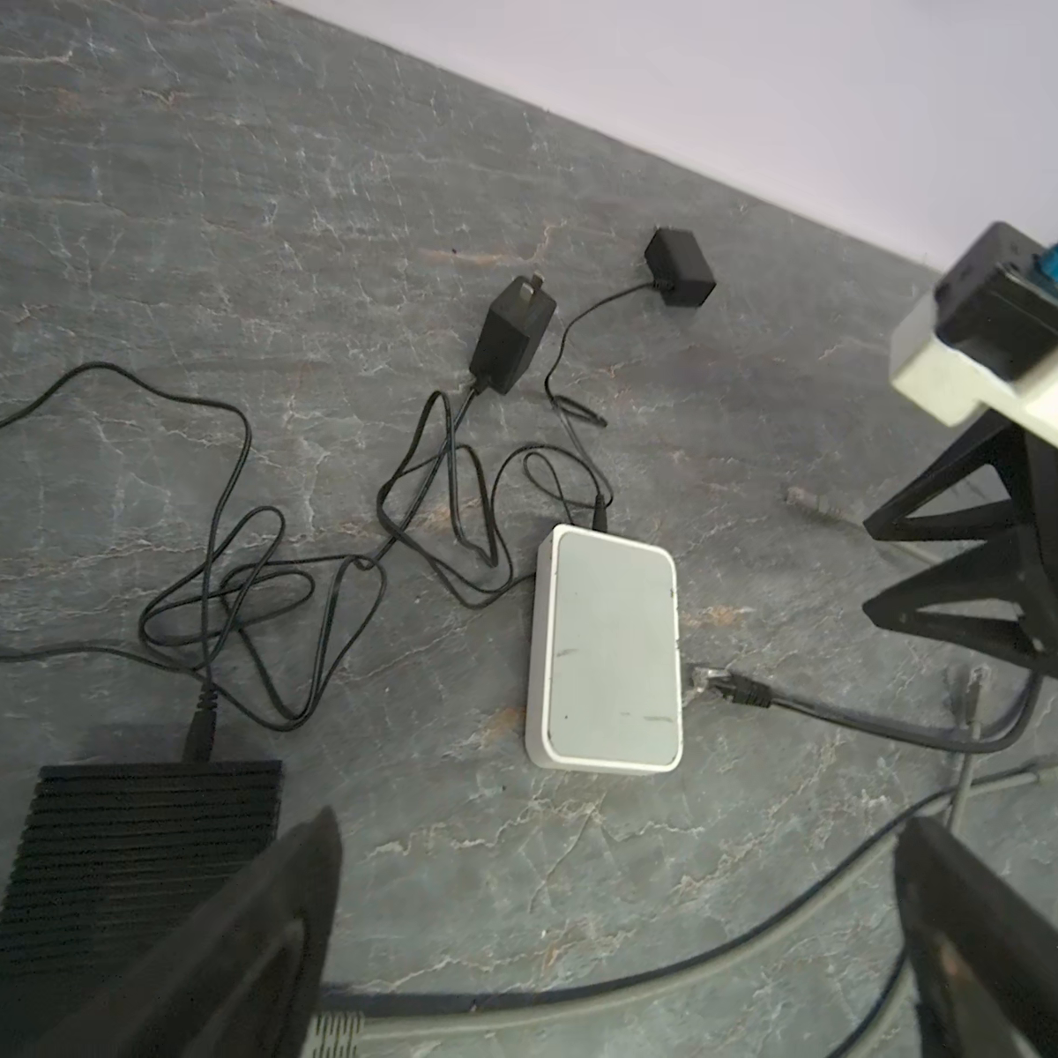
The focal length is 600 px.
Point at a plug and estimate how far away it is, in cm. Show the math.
Position in the image: (521, 314)
Edges: (485, 387), (537, 275)
Apparent span = √((537 − 485)² + (387 − 275)²) = 123 px
Actual span ≈ 6.5 cm
Depth = focal length × actual span ÷ apparent span = 600 × 6.5 ÷ 123 = 31.7 cm
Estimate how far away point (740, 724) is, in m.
0.320
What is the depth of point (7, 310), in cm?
25.4
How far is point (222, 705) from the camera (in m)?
0.227
